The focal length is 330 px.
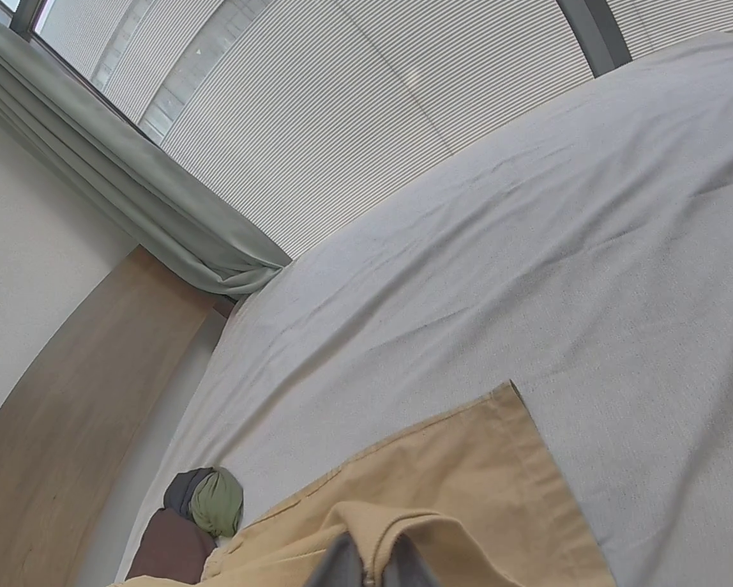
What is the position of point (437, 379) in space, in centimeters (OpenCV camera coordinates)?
(8.2, 9.7, 36.9)

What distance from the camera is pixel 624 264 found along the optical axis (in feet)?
0.994

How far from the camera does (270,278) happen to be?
4.183ft

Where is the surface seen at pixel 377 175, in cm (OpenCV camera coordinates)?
(3.5, -40.4, 112.6)

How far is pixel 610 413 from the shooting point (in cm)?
21.4

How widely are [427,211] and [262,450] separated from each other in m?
0.598

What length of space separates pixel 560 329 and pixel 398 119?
0.925 metres

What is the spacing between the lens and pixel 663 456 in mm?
163

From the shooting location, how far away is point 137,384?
0.919 meters

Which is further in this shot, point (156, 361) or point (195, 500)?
point (156, 361)

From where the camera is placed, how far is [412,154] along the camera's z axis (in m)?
1.070

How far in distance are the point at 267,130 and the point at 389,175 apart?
437 mm

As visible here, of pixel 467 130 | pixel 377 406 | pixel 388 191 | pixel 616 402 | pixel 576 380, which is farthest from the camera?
pixel 388 191

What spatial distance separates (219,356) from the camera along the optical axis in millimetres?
1056

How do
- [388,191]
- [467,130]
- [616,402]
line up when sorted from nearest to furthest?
[616,402] → [467,130] → [388,191]

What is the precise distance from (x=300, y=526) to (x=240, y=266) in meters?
1.106

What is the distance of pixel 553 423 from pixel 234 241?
1200 millimetres

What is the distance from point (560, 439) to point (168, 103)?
4.624 feet

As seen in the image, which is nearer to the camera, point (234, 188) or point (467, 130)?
point (467, 130)

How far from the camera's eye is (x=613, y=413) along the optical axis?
0.212 meters

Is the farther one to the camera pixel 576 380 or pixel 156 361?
pixel 156 361

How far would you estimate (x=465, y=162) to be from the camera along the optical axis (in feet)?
2.711

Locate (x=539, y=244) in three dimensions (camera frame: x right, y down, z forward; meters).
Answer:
(0.229, -0.072, 0.416)
